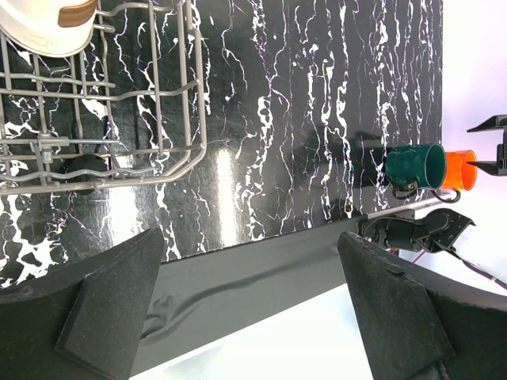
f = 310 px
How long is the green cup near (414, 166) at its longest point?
Around 4.5 inches, longest side.

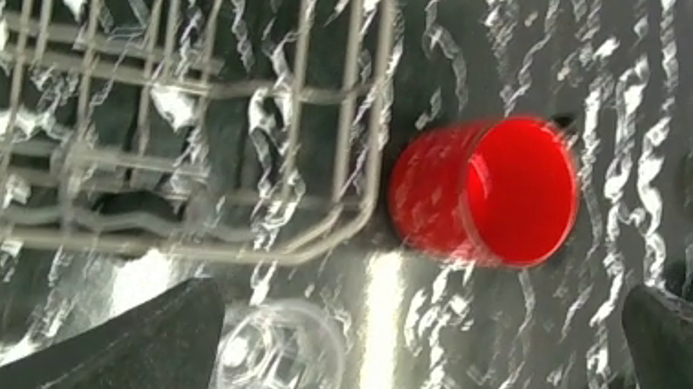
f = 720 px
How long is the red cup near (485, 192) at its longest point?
Around 4.6 inches, longest side.

